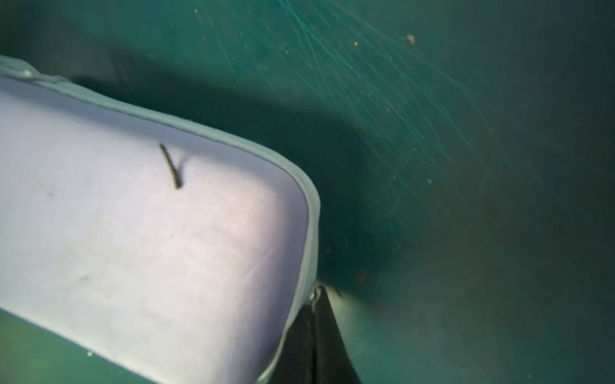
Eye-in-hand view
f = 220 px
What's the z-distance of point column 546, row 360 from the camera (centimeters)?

9.4

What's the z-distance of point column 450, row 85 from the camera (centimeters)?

8.6

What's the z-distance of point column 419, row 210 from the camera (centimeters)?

9.5

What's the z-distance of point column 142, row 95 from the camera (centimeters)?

11.2

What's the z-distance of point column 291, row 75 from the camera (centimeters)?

9.7

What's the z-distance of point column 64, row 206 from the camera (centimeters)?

8.2

